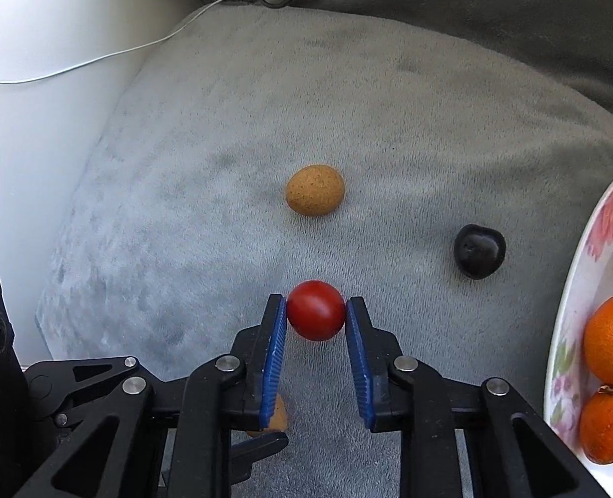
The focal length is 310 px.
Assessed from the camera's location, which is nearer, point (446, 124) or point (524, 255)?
point (524, 255)

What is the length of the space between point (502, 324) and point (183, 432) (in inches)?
5.32

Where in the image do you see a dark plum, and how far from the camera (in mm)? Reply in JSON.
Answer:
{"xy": [479, 251], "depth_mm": 117}

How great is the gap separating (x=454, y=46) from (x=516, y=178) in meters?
0.097

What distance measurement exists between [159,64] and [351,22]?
8.73 inches

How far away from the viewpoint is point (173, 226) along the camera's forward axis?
0.688ft

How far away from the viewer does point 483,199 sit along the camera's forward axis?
0.131m

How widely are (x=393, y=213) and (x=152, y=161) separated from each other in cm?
20.5

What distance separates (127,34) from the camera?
250 millimetres

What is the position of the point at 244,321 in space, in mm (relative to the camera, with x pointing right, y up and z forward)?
(-36, -43, 174)

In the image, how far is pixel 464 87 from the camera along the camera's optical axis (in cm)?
14.2

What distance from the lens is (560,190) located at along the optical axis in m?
0.114

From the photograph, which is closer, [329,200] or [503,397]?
[503,397]

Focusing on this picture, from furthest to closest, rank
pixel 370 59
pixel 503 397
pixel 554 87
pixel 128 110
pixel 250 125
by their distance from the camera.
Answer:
pixel 128 110 > pixel 250 125 > pixel 370 59 > pixel 554 87 > pixel 503 397

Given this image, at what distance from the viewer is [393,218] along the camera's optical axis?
0.149 m

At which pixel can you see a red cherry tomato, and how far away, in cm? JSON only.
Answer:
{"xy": [315, 310], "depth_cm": 11.8}

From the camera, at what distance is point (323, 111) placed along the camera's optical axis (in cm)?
17.7

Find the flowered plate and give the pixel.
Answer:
(580, 291)

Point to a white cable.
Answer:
(61, 71)

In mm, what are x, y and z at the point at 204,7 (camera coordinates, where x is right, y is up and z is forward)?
(-121, 277, 261)

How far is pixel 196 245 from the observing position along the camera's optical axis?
0.198 m
